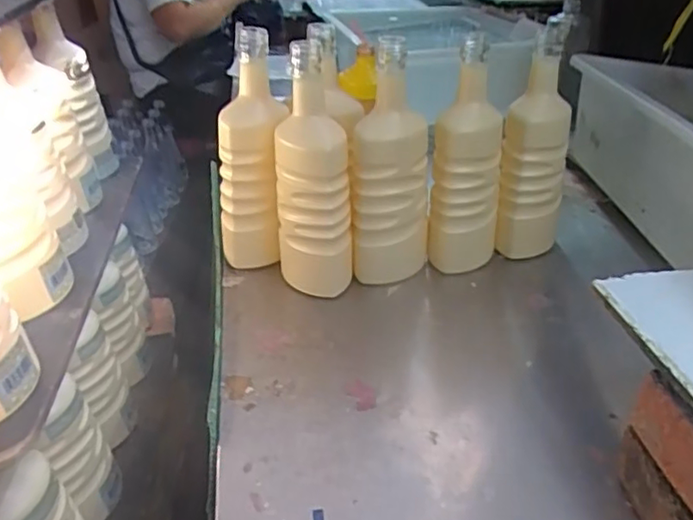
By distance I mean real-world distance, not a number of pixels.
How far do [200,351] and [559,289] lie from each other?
1.15m

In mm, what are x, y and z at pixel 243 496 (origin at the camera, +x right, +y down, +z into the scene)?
(-75, 172, 445)

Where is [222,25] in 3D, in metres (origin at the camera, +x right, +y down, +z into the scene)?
(-0.259, -0.492, 1.284)

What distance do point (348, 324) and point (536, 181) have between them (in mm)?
270

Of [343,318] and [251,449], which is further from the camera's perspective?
[343,318]

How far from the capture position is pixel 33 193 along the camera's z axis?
1.950 feet

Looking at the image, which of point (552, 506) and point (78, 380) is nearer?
point (552, 506)

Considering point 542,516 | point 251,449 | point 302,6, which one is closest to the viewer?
point 542,516

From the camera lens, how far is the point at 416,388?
0.54m

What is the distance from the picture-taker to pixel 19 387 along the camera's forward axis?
1.638ft

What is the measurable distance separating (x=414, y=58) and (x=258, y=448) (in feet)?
2.10

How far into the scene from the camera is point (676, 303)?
1.499 ft

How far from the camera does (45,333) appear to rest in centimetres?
57.6

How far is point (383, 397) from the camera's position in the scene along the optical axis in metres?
0.53

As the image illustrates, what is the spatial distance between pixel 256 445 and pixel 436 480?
144 millimetres

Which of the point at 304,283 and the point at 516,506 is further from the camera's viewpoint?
the point at 304,283

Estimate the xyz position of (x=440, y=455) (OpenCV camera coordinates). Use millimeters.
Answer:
(74, 155, 473)

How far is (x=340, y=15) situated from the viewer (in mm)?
995

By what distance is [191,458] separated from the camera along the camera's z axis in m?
1.10

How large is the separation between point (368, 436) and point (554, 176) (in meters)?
0.38

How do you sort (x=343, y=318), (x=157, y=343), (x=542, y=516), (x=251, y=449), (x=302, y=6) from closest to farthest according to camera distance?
1. (x=542, y=516)
2. (x=251, y=449)
3. (x=343, y=318)
4. (x=157, y=343)
5. (x=302, y=6)

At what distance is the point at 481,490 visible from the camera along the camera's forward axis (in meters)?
0.44

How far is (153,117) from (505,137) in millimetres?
896
